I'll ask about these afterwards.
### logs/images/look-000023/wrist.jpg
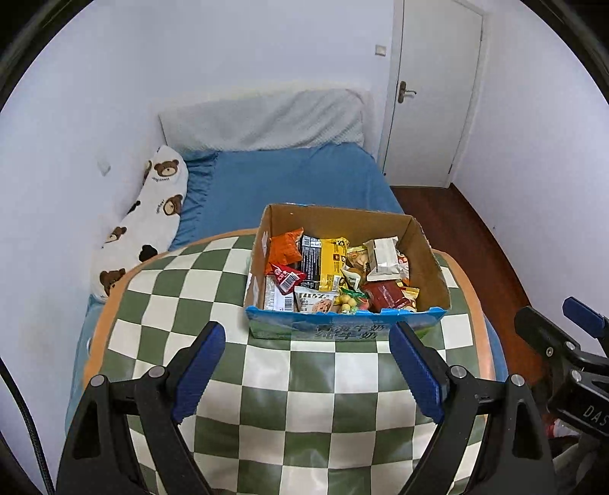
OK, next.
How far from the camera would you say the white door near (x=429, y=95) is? Somewhere near 133.9 cm.
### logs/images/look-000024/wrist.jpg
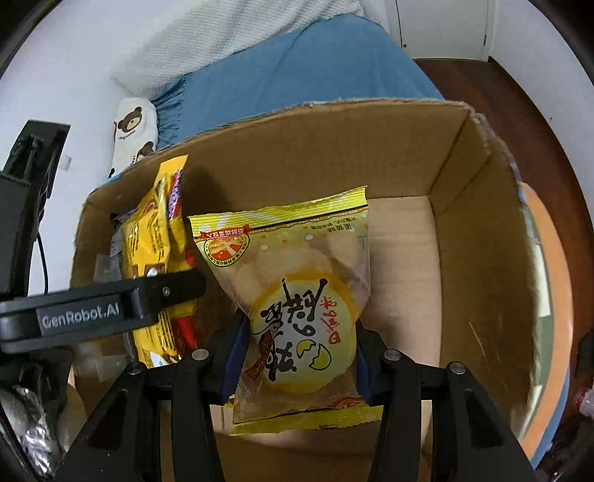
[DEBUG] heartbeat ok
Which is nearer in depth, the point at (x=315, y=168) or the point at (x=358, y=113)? The point at (x=358, y=113), it seems.
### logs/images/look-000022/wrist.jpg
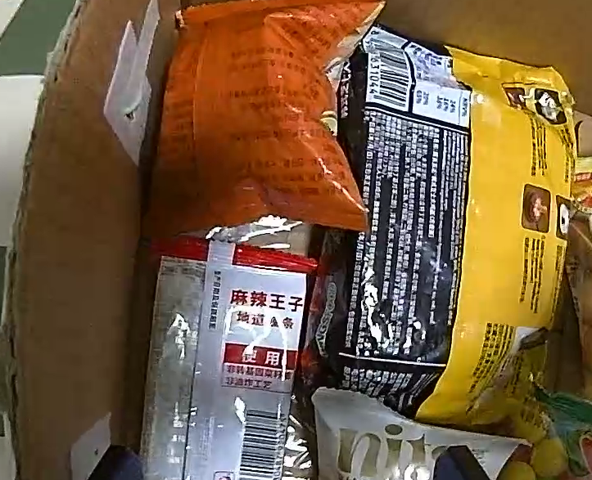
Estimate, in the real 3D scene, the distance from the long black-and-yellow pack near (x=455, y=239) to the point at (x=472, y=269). About 1.2 cm, straight-line.
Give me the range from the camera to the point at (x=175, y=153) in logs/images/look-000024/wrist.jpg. That's 12.5 cm.
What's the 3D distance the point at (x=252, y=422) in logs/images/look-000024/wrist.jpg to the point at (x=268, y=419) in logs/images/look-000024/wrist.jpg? Best guess: 0.9 cm.
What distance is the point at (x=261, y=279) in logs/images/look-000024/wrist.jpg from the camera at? 10.8 cm or so.
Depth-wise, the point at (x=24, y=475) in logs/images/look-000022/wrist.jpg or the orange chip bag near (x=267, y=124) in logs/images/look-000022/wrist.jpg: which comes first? It looks like the point at (x=24, y=475) in logs/images/look-000022/wrist.jpg is nearer.
